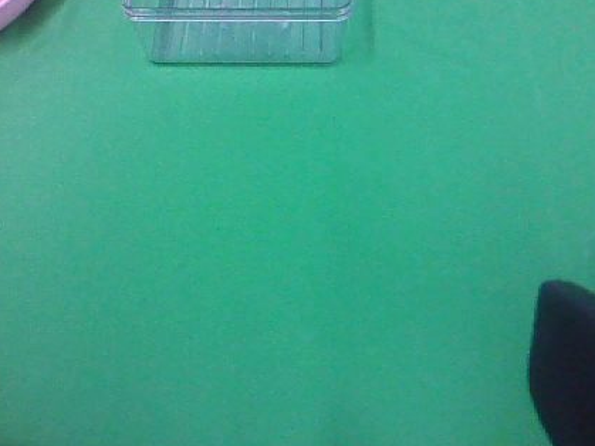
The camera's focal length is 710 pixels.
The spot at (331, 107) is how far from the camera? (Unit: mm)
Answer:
417
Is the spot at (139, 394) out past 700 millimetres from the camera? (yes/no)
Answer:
no
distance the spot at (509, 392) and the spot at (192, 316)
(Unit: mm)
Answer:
150
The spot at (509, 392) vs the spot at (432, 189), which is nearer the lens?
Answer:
spot at (509, 392)
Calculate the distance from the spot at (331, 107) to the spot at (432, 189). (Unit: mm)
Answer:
78
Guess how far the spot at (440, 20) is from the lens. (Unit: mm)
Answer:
451
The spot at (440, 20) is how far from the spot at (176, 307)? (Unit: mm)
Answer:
248
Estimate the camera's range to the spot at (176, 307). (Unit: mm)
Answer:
356
